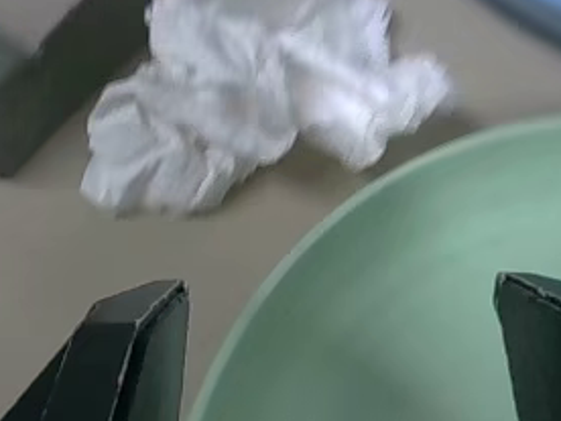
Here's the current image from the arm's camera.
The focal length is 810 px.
Query: Compare pixel (511, 285) with pixel (37, 139): which one is closer to the camera?
Result: pixel (511, 285)
Query: Compare pixel (409, 241) with pixel (529, 401): which one is closer to the camera?
Result: pixel (529, 401)
Query: What's the camera depth reading for pixel (354, 133) (inches)?
Result: 6.7 in
Query: How far is pixel (350, 108) from me, looking through this camera (inches)?
Result: 6.7 in
Query: What's the depth of pixel (415, 310) in this frame (inches)?
Result: 6.5 in
